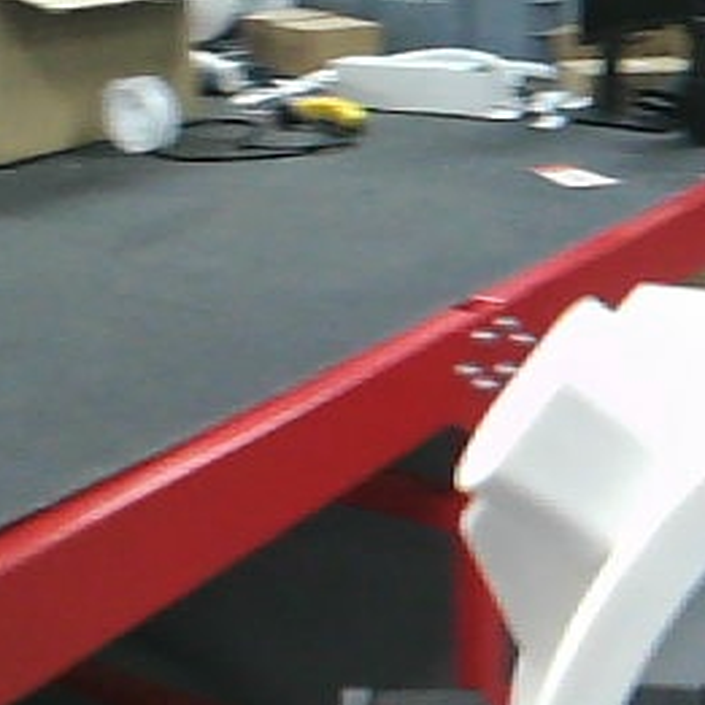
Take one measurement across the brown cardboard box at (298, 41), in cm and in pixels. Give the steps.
Physical size: about 24.7 cm
Opposite edges: (244, 41), (382, 41)
Size in pixels = 382 - 244 = 138 px
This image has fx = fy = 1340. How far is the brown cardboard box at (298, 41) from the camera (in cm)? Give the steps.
Distance = focal length * physical size / size in pixels = 1340 * 24.7 / 138 = 239.8 cm
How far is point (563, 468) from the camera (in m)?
0.106
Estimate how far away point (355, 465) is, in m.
1.139
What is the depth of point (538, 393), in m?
0.109
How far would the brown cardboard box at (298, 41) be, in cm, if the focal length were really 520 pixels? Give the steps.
Distance = focal length * physical size / size in pixels = 520 * 24.7 / 138 = 93.1 cm
